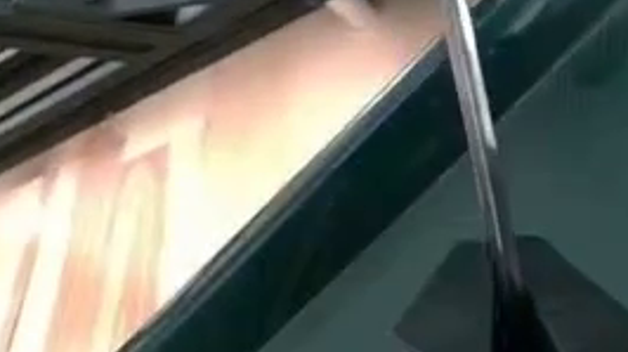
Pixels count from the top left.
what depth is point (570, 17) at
20.4 cm.
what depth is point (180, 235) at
28.2 cm.
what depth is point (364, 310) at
21.0 cm.
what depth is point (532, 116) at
20.4 cm.
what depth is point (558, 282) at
8.6 cm.
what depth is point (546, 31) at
20.4 cm.
